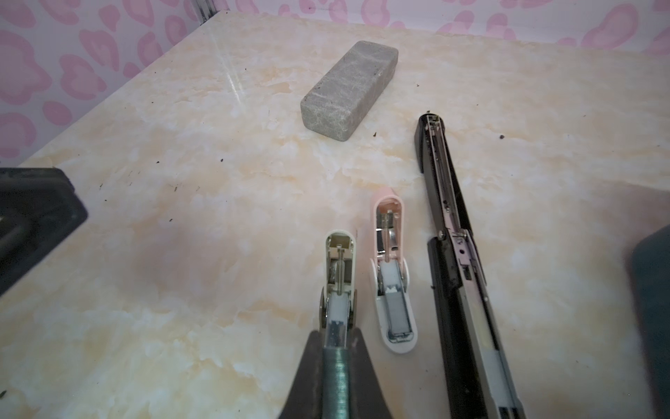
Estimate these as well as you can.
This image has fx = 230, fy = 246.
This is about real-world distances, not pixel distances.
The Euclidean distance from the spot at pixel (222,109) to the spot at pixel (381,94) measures 229 millimeters.
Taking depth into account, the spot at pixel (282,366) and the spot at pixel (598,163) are 367 millimeters apart.
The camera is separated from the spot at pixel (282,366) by 175 millimeters.
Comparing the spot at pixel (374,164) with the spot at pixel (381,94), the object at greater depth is the spot at pixel (381,94).
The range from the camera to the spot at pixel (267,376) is 172 millimeters.
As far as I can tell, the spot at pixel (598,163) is 252 millimeters from the camera.
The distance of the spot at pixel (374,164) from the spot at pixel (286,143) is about 113 millimeters.
